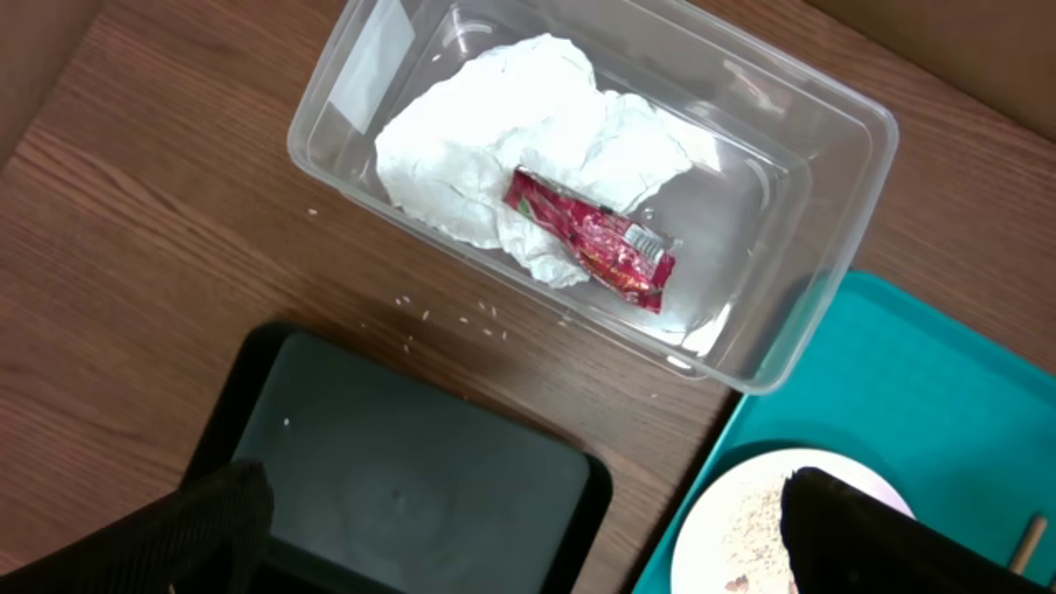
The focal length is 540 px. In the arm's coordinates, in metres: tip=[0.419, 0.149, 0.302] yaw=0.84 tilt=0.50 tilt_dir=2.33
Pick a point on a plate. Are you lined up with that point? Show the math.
Plate: at (779, 462)
Where the gripper would land: (511, 362)
Gap right in the image ≈ 0.198 m
Gap up in the image ≈ -0.072 m
Image right, in the arm's axes = (cos(yaw), sin(yaw)) = (cos(0.84), sin(0.84)) = (0.667, 0.745)
Image up, in the arm's axes = (-sin(yaw), cos(yaw)) = (-0.745, 0.667)
Move = gap right × image right + gap up × image up = 0.198 × (0.667, 0.745) + (-0.072) × (-0.745, 0.667) = (0.186, 0.099) m
Goal = tip + move = (0.419, 0.149) + (0.186, 0.099) = (0.605, 0.248) m
Distance to move = √(0.186² + 0.099²) = 0.211 m
Lined up (within 0.02 m)? 0.211 ≥ 0.02, so no
